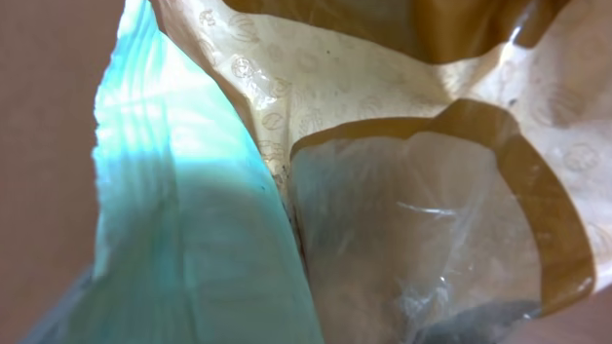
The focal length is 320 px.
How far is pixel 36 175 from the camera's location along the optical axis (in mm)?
299

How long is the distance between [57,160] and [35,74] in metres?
0.084

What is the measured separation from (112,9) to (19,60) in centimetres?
9.1

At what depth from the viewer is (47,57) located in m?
0.271

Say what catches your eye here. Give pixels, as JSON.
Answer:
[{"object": "packet", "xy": [386, 190]}]

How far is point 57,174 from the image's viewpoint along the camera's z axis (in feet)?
1.034

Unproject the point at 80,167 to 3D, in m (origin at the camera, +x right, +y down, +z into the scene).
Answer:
(-0.236, -0.005, 0.331)

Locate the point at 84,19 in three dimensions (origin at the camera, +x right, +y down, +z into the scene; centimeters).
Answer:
(-19.8, -13.7, 28.2)

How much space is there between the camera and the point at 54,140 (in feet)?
0.988

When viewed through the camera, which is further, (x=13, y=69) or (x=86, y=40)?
(x=86, y=40)

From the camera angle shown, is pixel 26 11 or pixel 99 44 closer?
pixel 26 11

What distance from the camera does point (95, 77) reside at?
30.8 centimetres

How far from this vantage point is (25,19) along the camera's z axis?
254 mm

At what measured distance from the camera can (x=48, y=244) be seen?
0.308 meters

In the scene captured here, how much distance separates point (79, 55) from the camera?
28.9 centimetres

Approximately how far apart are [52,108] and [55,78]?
2.8 centimetres

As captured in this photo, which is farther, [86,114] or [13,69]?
[86,114]

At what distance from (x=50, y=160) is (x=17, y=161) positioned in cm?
2.5
